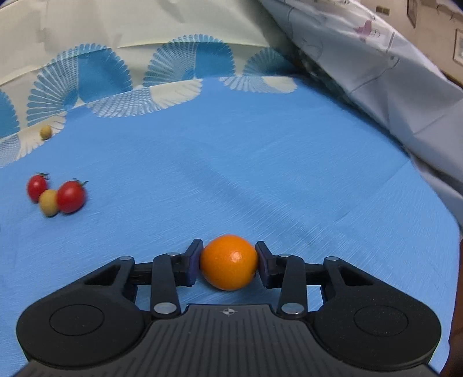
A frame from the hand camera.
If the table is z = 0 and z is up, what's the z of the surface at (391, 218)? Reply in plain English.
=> It's 0.0 in up.
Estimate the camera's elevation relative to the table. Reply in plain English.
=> The camera is at 5.8 in.
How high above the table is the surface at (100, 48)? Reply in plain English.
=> It's 5.1 in up.
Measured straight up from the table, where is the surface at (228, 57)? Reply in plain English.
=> Its height is 2.4 in.
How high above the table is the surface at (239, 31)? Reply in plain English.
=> Its height is 5.5 in.
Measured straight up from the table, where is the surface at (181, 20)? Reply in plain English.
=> It's 6.7 in up.
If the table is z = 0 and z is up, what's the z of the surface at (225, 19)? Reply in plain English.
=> It's 7.0 in up.
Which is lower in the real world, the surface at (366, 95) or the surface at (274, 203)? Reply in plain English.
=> It's the surface at (274, 203).
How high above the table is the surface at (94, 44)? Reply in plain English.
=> It's 5.6 in up.
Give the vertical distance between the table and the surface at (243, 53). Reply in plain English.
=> It's 2.8 in up.
